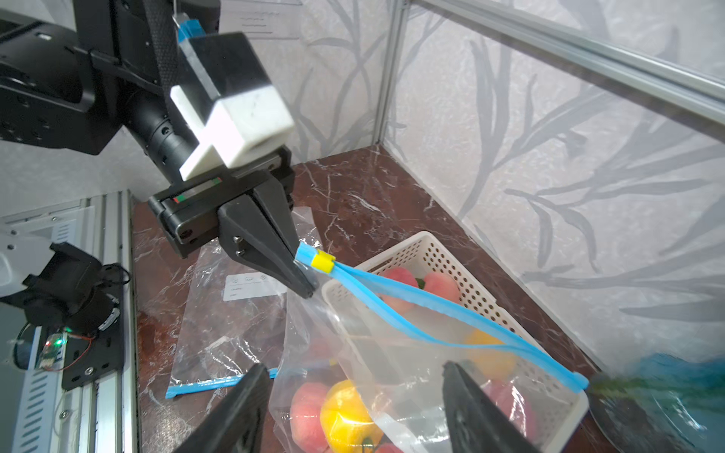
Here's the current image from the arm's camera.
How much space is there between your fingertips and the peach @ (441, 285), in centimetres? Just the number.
41.1
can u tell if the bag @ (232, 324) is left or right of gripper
left
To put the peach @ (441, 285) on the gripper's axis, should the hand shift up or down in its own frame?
down
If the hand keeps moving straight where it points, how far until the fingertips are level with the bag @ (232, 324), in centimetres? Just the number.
27.0
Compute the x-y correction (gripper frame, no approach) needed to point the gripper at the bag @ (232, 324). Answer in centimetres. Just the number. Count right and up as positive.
(-21.9, -25.8)
